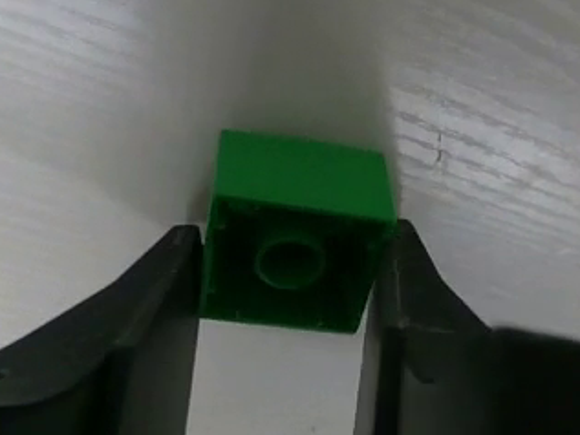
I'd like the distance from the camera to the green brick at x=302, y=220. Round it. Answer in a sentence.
The distance between the lens and the green brick at x=302, y=220 is 5 in.
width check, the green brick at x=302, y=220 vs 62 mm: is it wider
no
